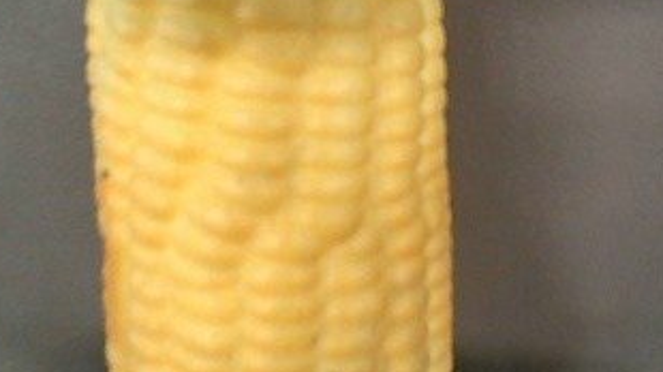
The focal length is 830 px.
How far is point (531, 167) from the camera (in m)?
0.134
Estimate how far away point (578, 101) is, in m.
0.129
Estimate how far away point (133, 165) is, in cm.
9.4
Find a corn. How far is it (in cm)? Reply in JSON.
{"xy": [274, 231], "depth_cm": 9.4}
